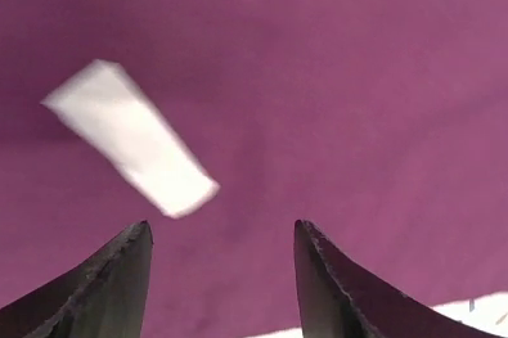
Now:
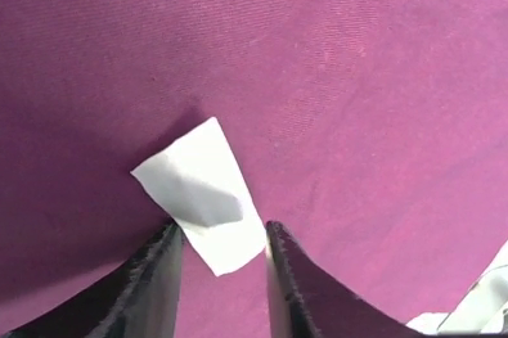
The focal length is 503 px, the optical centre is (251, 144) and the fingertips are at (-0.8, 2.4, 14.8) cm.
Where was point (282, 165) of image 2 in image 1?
[208, 107]
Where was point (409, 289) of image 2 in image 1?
[459, 261]
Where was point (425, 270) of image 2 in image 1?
[474, 235]
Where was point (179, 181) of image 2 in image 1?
[97, 120]
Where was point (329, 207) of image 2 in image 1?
[287, 153]
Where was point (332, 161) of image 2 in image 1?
[266, 105]
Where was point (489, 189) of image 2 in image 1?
out of view
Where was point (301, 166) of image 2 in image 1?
[230, 109]
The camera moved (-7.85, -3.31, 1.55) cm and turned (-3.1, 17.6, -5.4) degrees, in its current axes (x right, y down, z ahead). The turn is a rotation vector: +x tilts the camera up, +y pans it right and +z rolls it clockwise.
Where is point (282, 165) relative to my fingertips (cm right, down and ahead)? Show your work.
Match in image 1: (208, 107)
Lens distortion: small
Corrected for the turn = (208, 107) rotated by (3.1, -17.6, 5.4) degrees = (48, 63)
Disparity in x = 48 − 282 = -234 px
Pixels from centre = 48 − 251 = -203 px
Depth = (focal length × move right − pixels from centre × move ahead) / disparity = (503 × (-7.85) − (-203) × 1.55) / (-234) = (-3948.55 − (-314.65)) / (-234) = -3633.9 / (-234) = 15.5 cm
Right of the camera = (x − centre x) × depth / focal length = (282 − 251) × 15.5 / 503 = 1.0 cm
Down from the camera = (y − centre y) × depth / focal length = (165 − 144) × 15.5 / 503 = 0.6 cm
From the fingertips = (right, down, depth) − fingertips = (1.0, 0.6, 15.5) − (-0.8, 2.4, 14.8) = (1.8, -1.8, 0.7) cm
Between the fingers? no
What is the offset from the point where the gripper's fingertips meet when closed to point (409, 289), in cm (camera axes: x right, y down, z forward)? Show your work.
Match in image 1: (459, 261)
Lens distortion: small
Corrected for the turn = (459, 261) rotated by (3.1, -17.6, 5.4) degrees = (283, 236)
Disparity in x = 283 − 409 = -126 px
Pixels from centre = 283 − 251 = 32 px
Depth = (focal length × move right − pixels from centre × move ahead) / disparity = (503 × (-7.85) − 32 × 1.55) / (-126) = (-3948.55 − 49.6) / (-126) = -3998.15 / (-126) = 31.7 cm
Right of the camera = (x − centre x) × depth / focal length = (409 − 251) × 31.7 / 503 = 10.0 cm
Down from the camera = (y − centre y) × depth / focal length = (289 − 144) × 31.7 / 503 = 9.1 cm
From the fingertips = (right, down, depth) − fingertips = (10.0, 9.1, 31.7) − (-0.8, 2.4, 14.8) = (10.8, 6.7, 16.9) cm
Between the fingers? no
